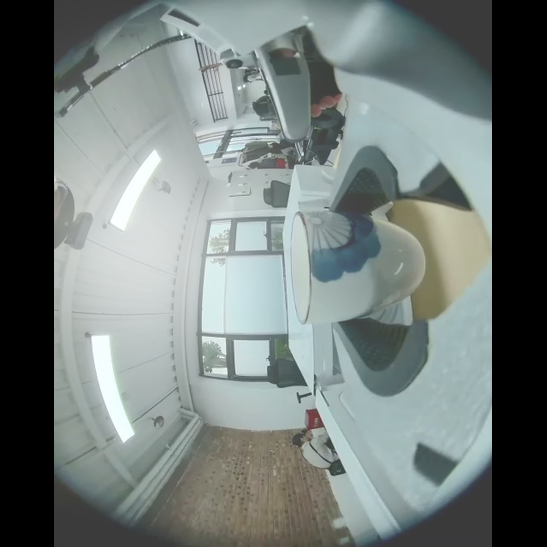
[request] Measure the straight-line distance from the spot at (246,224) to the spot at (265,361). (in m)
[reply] 3.0m
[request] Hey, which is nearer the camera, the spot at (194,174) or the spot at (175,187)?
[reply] The spot at (175,187)
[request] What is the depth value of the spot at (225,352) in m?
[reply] 2.3m
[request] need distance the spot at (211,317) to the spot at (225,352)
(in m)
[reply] 0.8m
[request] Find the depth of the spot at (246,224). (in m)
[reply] 2.9m
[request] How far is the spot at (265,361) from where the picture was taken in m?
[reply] 2.2m
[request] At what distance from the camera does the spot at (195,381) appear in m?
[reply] 1.9m
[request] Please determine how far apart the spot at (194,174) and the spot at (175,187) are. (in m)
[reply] 1.0m
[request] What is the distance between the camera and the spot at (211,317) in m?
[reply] 2.4m
